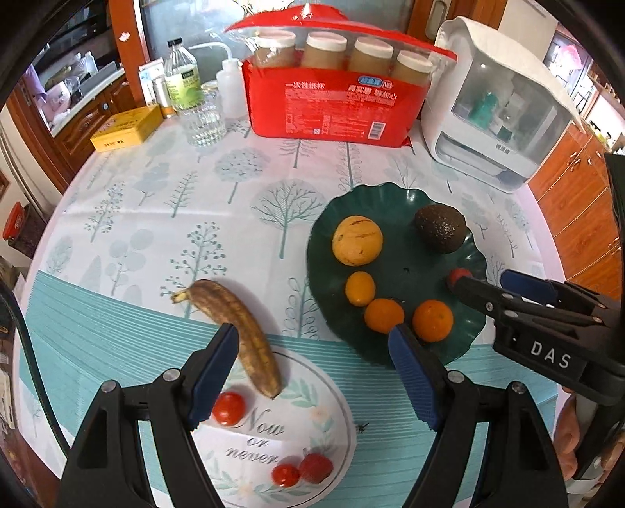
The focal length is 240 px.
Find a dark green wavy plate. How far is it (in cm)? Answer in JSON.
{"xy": [406, 250], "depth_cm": 28.7}
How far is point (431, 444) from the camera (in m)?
0.192
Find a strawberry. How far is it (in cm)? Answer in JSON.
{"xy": [315, 467], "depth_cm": 16.3}
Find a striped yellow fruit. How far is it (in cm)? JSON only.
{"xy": [356, 240], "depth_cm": 23.7}
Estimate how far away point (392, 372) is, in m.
0.231
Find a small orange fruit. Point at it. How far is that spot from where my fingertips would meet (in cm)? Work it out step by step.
Where the fingertips would meet: pixel (310, 327), depth ≈ 13.1 cm
Small orange fruit: pixel (360, 288), depth ≈ 23.8 cm
Forward = object depth − fingertip depth = 23.8 − 13.1 = 10.7 cm
Right of the fingertips ≈ 5.0 cm
Down from the fingertips ≈ -1.1 cm
Total distance = √(forward² + right² + down²) = √(10.7² + 5.0² + (-1.1)²) = 11.9 cm
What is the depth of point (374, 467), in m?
0.182
